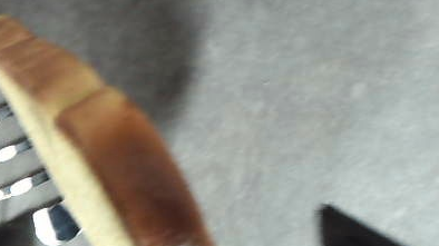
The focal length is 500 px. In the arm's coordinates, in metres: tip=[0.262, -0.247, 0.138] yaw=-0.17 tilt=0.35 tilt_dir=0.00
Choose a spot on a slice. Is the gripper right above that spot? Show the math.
Slice: at (117, 188)
Going straight down, the gripper lands at: (179, 223)
Error right in the image: about -0.021 m
Error up in the image: about 0.022 m
Image right, in the arm's axes = (cos(yaw), sin(yaw)) = (cos(-0.17), sin(-0.17)) = (0.986, -0.169)
Image up, in the arm's axes = (-sin(yaw), cos(yaw)) = (0.169, 0.986)
Move = error right * image right + error up * image up = -0.021 * (0.986, -0.169) + 0.022 * (0.169, 0.986) = (-0.017, 0.025) m
New position = tip + move = (0.262, -0.247) + (-0.017, 0.025) = (0.245, -0.222) m
Length of the move = sqrt((-0.017)^2 + 0.025^2) = 0.030 m
Lined up (within 0.02 m)? 0.030 >= 0.02, so no
